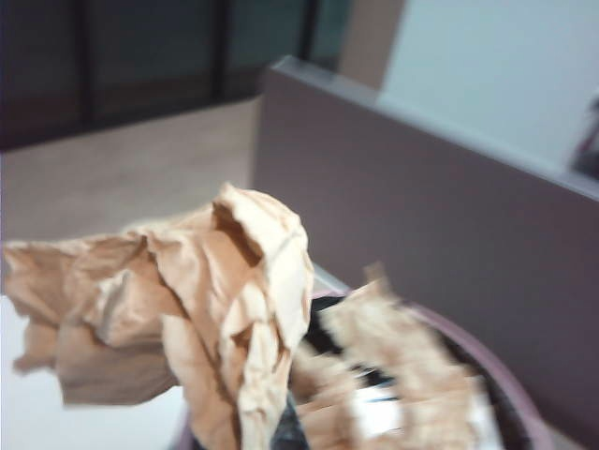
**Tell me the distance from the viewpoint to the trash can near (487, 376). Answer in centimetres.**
about 34.3 cm

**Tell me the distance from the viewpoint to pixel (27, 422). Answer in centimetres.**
about 51.4 cm

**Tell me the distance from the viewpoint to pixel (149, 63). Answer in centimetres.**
about 301.0 cm

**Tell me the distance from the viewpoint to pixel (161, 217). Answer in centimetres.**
about 221.1 cm

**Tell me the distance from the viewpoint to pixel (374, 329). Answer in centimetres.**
about 34.9 cm

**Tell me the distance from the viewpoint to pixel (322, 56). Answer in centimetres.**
about 427.0 cm

